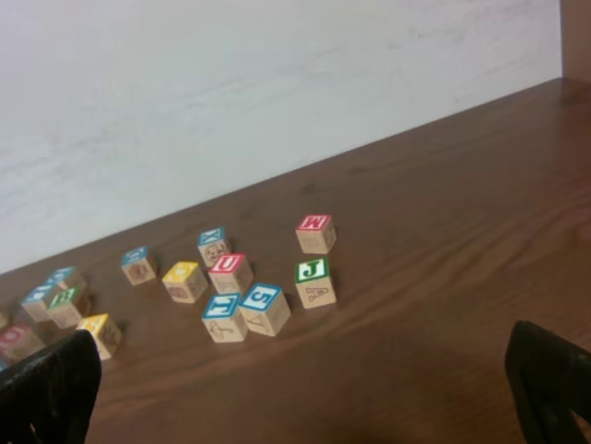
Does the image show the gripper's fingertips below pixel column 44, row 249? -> yes
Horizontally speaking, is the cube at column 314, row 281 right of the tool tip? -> yes
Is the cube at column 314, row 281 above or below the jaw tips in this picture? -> above
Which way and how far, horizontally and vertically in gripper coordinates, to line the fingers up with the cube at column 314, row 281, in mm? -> right: 15 mm, down: 119 mm
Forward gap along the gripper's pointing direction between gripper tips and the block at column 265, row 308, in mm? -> 196 mm
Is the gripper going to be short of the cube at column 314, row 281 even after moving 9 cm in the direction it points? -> yes
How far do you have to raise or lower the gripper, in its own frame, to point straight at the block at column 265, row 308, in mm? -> down: 131 mm
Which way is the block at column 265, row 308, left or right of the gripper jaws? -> left
